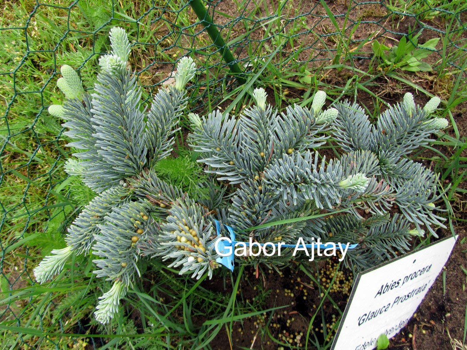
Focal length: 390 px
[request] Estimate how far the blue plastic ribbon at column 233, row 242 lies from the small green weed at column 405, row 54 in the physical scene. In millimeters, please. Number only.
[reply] 383
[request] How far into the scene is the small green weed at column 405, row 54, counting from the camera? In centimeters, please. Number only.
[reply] 52.8
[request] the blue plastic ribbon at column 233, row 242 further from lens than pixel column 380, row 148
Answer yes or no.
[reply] no
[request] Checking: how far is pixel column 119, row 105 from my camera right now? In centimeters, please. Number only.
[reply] 31.5
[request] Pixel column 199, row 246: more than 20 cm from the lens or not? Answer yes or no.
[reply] yes
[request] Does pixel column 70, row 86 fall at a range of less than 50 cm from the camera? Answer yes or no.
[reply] yes
